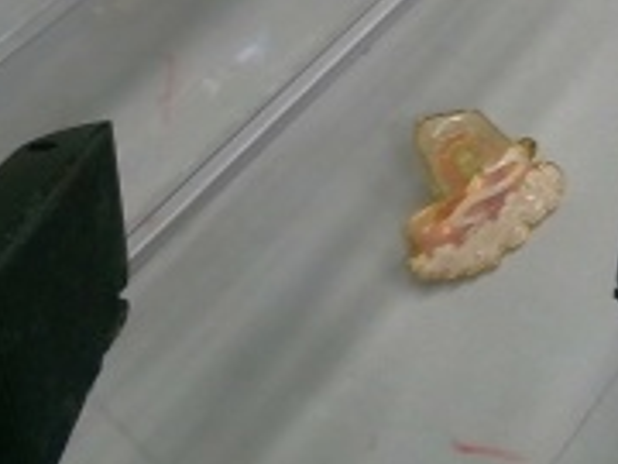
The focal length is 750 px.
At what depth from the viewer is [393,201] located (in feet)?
0.513

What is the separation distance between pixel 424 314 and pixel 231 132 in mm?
58

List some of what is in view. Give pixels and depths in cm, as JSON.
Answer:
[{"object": "orange charm", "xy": [478, 197], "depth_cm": 14.7}]

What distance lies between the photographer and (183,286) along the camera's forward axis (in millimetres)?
150

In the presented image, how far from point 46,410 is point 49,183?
26 mm

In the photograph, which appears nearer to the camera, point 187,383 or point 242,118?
point 187,383

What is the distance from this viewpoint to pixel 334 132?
16.4 centimetres

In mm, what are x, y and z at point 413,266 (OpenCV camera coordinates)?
(20, 7, 144)

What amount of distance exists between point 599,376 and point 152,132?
0.105m

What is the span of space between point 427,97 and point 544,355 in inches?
2.45

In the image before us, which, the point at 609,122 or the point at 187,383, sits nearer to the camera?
the point at 187,383

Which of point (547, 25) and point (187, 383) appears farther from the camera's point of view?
point (547, 25)

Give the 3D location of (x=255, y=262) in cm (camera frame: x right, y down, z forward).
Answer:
(-1.1, 0.6, 15.2)

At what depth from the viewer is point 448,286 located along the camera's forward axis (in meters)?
0.148

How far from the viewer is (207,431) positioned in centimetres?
13.8

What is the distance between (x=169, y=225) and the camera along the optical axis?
0.156m

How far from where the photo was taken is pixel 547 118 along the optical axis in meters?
0.163

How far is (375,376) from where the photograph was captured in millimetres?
141
